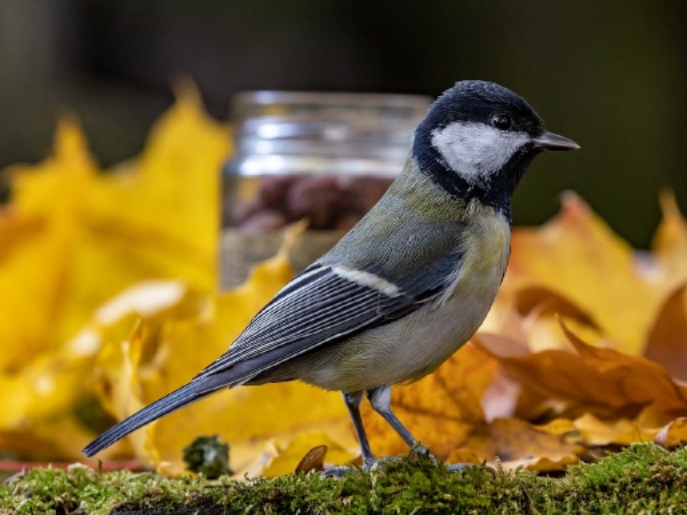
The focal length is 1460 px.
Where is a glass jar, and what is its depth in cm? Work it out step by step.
Pixel: (308, 168)
Endpoints: (220, 246), (426, 96)
Span in pixels = sqrt((426 - 220)^2 + (246 - 96)^2) = 255 px
Actual span: about 8.6 cm
Depth = focal length * actual span / span in pixels = 1460 * 8.6 / 255 = 49.2 cm
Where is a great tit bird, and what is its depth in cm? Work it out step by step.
Pixel: (392, 268)
Endpoints: (84, 452), (540, 120)
Span in pixels = sqrt((540 - 84)^2 + (452 - 120)^2) = 564 px
Actual span: about 13.3 cm
Depth = focal length * actual span / span in pixels = 1460 * 13.3 / 564 = 34.4 cm
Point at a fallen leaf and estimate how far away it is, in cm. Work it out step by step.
Pixel: (224, 406)
Endpoints: (102, 358), (347, 416)
Span in pixels = sqrt((347 - 102)^2 + (416 - 358)^2) = 252 px
Actual span: about 6.6 cm
Depth = focal length * actual span / span in pixels = 1460 * 6.6 / 252 = 38.2 cm
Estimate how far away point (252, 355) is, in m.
0.33
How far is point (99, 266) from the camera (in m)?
0.52
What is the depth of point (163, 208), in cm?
53.3
